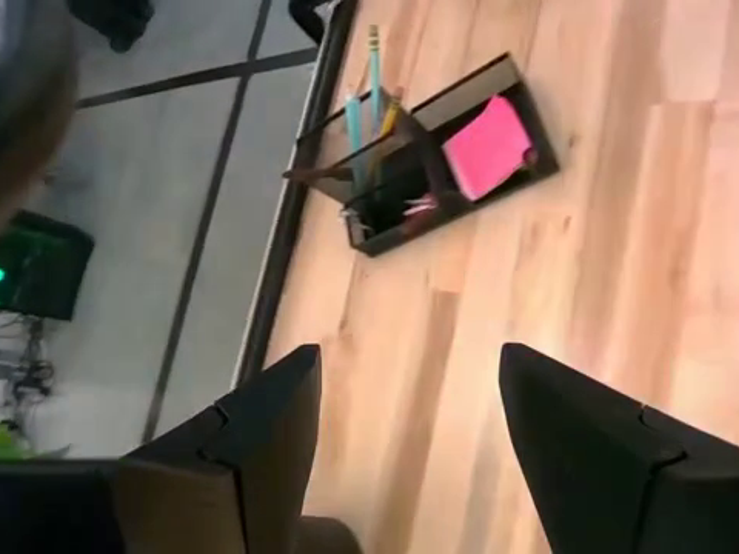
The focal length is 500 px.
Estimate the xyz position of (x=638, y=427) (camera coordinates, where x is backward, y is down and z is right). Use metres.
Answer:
(-0.067, 0.020, 0.037)

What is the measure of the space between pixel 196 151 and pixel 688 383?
2222 millimetres

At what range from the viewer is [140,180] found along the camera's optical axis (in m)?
2.44

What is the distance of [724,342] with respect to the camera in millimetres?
342

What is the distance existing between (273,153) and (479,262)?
160.7cm

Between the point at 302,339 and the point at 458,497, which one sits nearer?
the point at 458,497

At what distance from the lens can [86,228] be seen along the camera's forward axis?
265.0cm

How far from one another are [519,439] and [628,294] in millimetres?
335

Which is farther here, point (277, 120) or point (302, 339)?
point (277, 120)

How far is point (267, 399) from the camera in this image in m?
0.08

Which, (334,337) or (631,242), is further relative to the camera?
(334,337)

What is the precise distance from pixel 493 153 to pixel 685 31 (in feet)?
0.58

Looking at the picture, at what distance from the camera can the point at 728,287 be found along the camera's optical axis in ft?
1.14

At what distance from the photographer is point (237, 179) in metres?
2.01

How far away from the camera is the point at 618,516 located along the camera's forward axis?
64mm

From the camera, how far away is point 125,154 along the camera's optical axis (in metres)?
2.59

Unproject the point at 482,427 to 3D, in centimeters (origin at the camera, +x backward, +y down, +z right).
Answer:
(-42.0, 12.7, 9.6)
